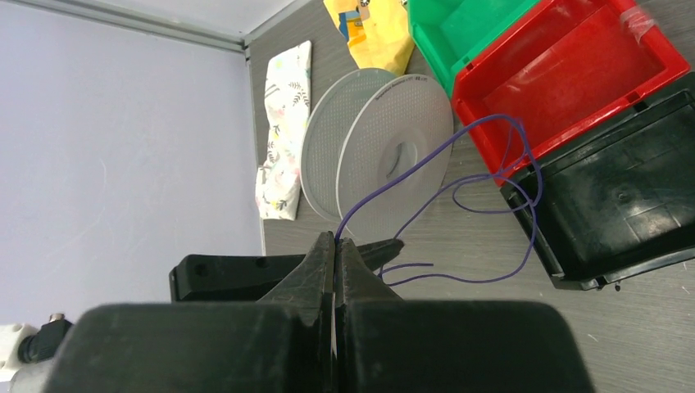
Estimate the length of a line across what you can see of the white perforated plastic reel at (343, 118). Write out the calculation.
Real span ~ 16.6 cm
Edges: (310, 204), (363, 69)
Apparent span = sqrt((363 - 310)**2 + (204 - 69)**2) = 145 px
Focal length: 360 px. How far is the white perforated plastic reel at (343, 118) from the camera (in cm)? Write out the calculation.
Distance from the camera = focal length * real span / apparent span = 360 * 16.6 / 145 = 41.2 cm
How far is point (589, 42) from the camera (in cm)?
35.1
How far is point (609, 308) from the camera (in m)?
0.36
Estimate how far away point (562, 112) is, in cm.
37.3
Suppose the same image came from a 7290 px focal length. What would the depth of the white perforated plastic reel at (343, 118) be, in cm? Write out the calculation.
Distance from the camera = focal length * real span / apparent span = 7290 * 16.6 / 145 = 834.6 cm
